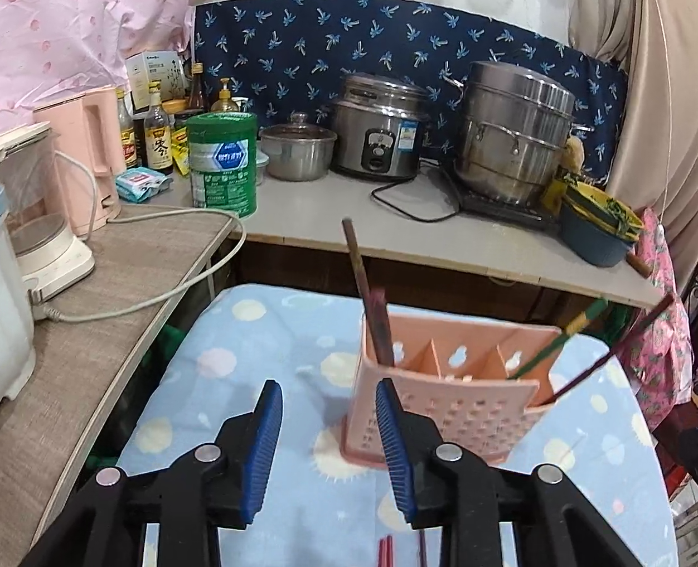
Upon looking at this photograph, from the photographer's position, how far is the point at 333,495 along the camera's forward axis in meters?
0.271

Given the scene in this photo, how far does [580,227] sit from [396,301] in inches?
19.06

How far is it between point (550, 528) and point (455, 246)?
1.993 ft

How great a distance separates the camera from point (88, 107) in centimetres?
36.7

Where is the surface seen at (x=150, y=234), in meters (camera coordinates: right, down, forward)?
(-0.315, -0.081, 0.478)

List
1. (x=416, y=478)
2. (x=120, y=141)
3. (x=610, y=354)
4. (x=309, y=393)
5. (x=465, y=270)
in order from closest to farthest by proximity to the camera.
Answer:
1. (x=416, y=478)
2. (x=610, y=354)
3. (x=309, y=393)
4. (x=120, y=141)
5. (x=465, y=270)

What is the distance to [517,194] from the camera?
0.723 meters

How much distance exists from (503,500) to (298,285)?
720 mm

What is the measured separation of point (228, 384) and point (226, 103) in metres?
0.798

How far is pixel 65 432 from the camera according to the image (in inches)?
8.03

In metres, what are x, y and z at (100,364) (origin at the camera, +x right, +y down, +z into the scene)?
(-0.250, 0.080, 0.273)

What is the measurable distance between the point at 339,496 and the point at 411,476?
0.823 feet

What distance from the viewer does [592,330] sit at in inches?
31.59

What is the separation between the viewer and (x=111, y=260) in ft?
1.356

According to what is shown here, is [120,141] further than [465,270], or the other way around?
[465,270]

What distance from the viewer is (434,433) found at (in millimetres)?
88

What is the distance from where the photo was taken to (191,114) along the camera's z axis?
75.8 cm

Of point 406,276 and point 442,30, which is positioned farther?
point 442,30

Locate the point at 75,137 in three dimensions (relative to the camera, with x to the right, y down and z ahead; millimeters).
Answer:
(-418, -235, 370)

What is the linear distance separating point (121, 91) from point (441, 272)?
0.890 meters

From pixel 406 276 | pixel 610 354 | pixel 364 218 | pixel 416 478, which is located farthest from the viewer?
pixel 406 276

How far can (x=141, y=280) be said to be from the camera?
387 millimetres

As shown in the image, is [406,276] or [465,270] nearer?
[465,270]
